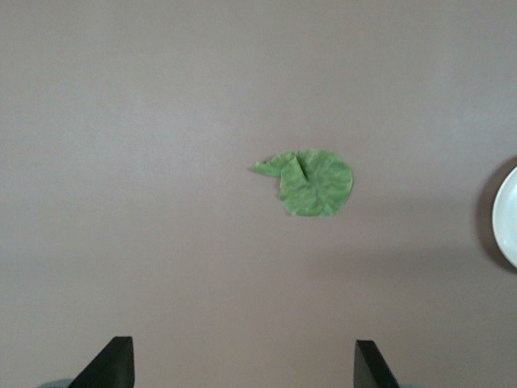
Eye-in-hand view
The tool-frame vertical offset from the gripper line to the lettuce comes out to 8.0cm up.
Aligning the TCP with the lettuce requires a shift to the right.
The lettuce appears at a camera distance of 57.2cm.
